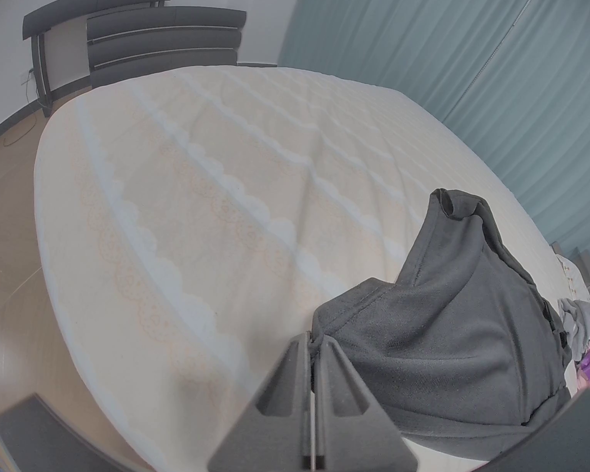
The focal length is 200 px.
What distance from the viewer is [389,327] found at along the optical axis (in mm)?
117

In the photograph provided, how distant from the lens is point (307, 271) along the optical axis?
0.133 m

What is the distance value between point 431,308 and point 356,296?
7.1cm

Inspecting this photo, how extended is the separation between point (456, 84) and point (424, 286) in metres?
1.571

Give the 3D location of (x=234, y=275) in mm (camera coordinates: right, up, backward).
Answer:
(-37, -24, -118)

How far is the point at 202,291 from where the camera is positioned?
108 mm

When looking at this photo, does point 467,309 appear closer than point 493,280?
Yes

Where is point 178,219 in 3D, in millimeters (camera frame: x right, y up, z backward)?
(-80, 11, -126)

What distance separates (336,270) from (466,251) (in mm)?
169

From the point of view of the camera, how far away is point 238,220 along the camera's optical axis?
13.9 cm

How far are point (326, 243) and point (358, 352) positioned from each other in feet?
0.262

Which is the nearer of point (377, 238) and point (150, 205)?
point (150, 205)

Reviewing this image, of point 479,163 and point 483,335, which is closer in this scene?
point 483,335

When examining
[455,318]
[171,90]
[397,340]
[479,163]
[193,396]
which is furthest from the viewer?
[479,163]

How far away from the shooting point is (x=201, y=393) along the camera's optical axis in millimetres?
80

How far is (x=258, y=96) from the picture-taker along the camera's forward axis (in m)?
0.255

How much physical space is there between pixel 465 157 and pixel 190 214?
888mm

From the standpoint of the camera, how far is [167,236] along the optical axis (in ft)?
0.387

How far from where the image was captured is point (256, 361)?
0.096 metres

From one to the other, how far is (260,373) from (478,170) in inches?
34.97

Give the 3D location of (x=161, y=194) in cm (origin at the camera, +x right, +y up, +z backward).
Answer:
(-9.9, 3.1, -13.2)

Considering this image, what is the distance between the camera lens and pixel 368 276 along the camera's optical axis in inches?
5.67

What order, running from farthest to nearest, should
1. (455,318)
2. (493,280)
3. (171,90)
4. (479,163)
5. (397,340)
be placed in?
(479,163), (171,90), (493,280), (455,318), (397,340)
